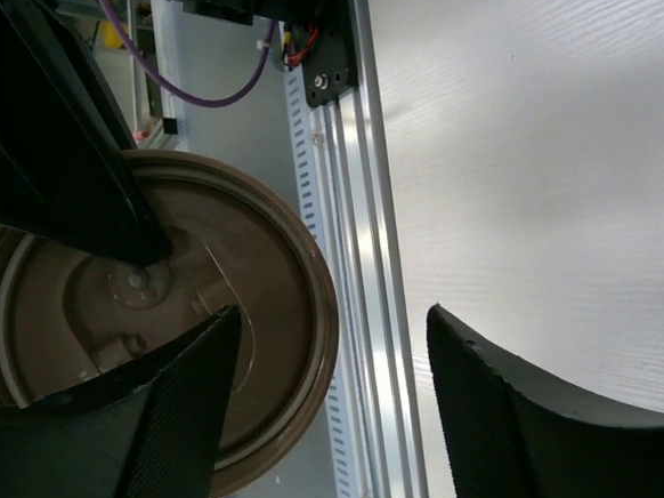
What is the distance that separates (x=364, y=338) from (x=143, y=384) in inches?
13.04

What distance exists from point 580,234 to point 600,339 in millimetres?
57

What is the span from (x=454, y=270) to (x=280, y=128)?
277mm

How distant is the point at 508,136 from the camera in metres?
0.266

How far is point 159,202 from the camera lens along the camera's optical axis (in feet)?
0.476

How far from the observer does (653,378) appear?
0.212 metres

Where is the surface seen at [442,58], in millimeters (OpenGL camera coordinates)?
(75, 129, -302)

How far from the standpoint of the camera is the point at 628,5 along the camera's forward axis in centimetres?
20.7

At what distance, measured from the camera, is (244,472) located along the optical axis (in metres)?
0.145

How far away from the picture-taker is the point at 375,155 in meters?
0.368

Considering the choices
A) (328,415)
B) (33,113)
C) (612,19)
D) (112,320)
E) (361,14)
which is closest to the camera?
(33,113)

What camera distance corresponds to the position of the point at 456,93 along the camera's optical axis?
0.968ft

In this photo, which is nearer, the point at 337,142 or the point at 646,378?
the point at 646,378

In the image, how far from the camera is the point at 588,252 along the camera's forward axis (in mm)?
233

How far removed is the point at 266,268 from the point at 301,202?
31.9 cm

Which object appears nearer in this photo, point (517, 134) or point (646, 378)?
point (646, 378)

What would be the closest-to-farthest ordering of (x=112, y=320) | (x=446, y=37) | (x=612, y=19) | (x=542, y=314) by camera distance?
(x=112, y=320) < (x=612, y=19) < (x=542, y=314) < (x=446, y=37)

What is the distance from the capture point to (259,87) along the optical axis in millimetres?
527

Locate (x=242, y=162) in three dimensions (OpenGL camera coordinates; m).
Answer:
(-0.116, 0.112, -0.586)

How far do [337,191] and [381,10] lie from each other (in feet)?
0.503

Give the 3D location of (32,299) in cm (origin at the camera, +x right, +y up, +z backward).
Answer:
(-9.4, -1.6, -14.1)

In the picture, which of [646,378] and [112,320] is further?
[646,378]

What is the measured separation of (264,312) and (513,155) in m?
0.189
